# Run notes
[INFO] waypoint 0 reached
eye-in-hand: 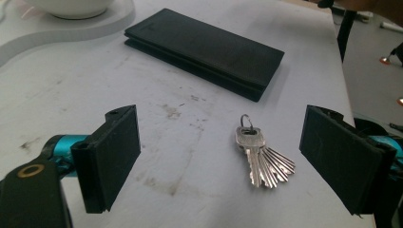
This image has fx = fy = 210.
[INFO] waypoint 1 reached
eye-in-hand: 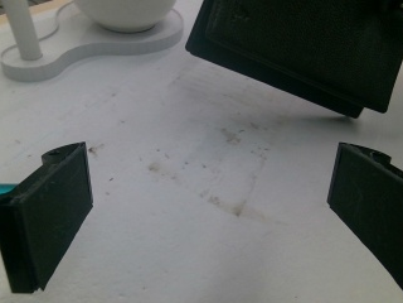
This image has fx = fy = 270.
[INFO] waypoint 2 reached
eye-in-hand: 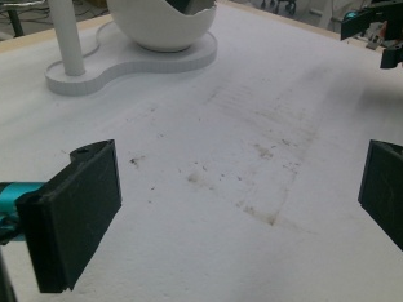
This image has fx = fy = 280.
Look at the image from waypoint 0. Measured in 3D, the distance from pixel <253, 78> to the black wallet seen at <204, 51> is 0.068 m.
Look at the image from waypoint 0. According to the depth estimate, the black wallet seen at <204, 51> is 0.245 m from the camera.
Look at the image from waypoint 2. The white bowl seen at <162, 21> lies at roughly 0.315 m from the camera.
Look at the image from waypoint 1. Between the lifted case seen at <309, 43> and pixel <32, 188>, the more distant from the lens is the lifted case seen at <309, 43>.
